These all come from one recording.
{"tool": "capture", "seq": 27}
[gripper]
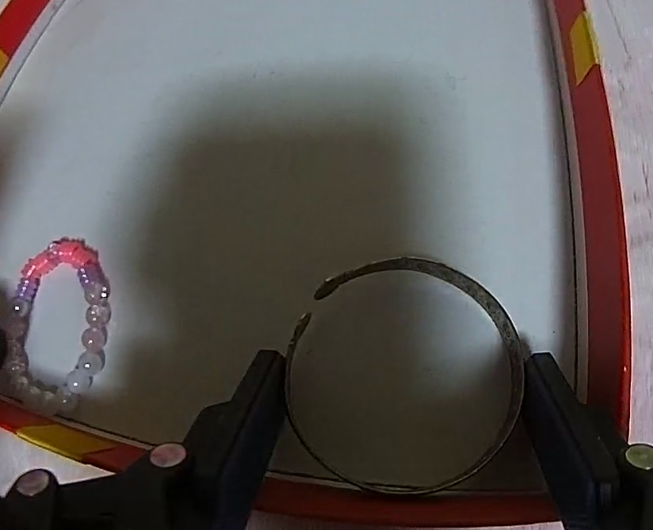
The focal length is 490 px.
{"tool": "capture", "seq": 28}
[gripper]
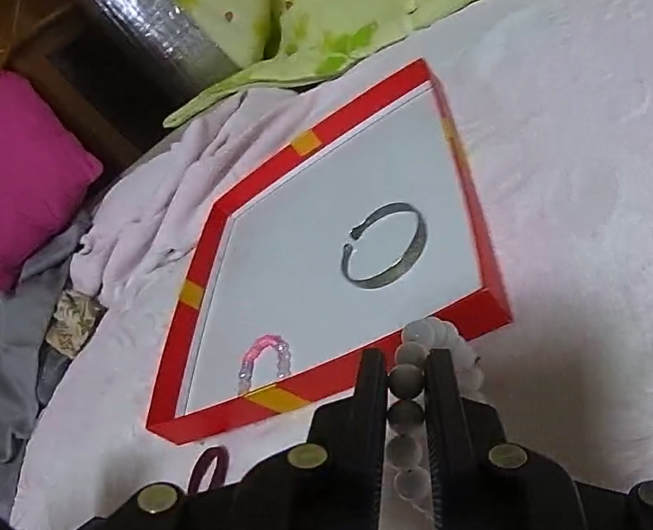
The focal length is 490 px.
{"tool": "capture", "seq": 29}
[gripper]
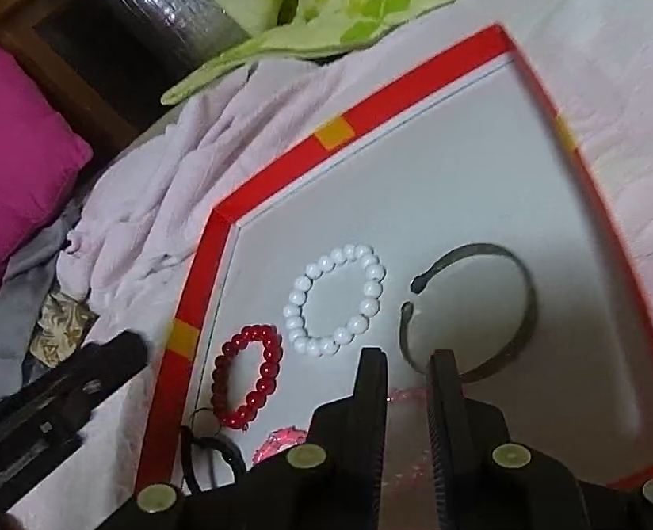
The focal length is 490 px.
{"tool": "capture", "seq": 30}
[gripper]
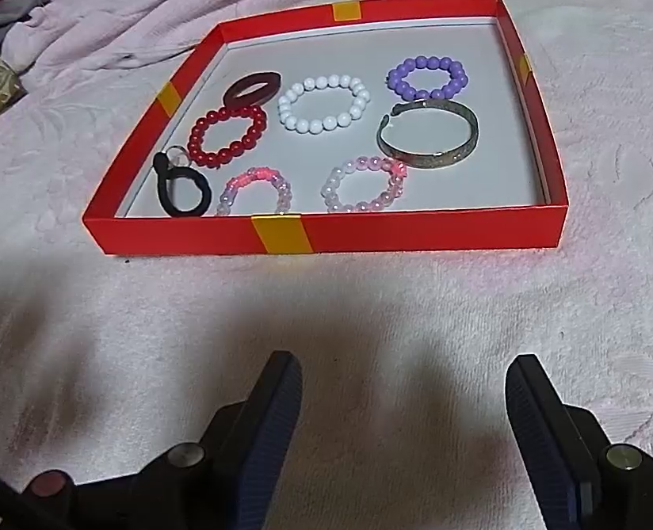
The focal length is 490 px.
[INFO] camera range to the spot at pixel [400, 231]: 9.0 inches.
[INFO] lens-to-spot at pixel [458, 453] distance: 6.9 inches.
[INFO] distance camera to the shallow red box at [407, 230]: 8.9 inches.
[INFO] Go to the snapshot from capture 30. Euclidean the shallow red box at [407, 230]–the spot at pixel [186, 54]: 16.6 inches.
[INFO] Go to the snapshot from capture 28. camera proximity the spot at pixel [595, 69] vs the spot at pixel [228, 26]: The spot at pixel [595, 69].
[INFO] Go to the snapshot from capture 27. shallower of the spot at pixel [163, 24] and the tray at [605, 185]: The tray at [605, 185].
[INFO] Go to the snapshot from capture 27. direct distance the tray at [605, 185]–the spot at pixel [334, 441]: 4.0 inches.
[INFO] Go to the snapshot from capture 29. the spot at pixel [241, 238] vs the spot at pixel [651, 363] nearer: The spot at pixel [651, 363].
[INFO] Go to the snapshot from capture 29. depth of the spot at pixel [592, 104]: 8.6 inches.
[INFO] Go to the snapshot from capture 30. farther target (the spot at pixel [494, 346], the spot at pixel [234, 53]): The spot at pixel [234, 53].
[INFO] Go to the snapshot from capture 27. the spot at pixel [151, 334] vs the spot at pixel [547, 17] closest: The spot at pixel [151, 334].
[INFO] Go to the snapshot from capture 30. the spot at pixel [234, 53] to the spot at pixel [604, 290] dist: 14.6 inches.
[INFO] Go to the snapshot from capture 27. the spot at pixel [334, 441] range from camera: 4.8 inches.
